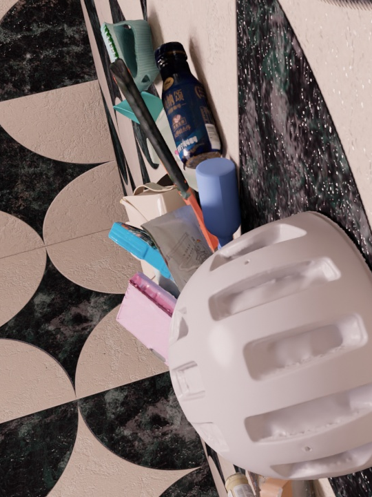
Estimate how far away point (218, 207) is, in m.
0.763
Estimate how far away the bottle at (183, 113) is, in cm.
79.9
